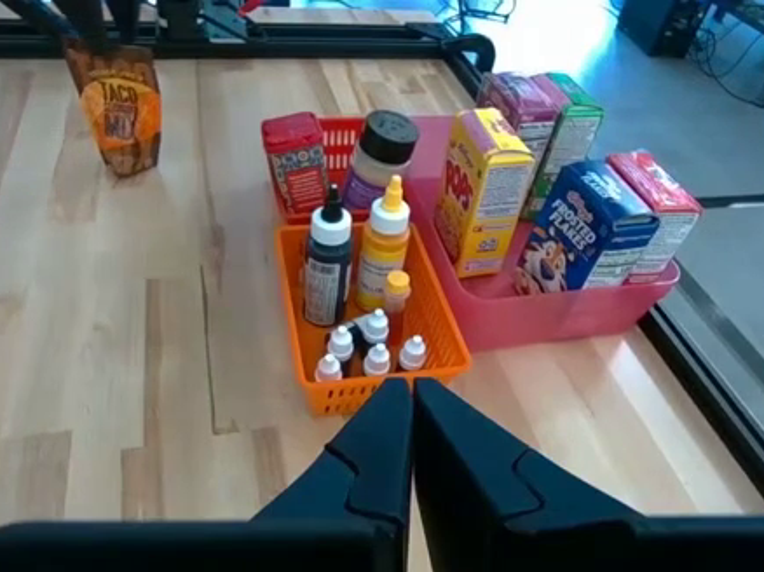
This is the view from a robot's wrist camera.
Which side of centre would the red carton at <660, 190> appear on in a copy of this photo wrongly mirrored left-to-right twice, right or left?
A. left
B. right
B

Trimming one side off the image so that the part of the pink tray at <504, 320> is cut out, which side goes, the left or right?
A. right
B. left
A

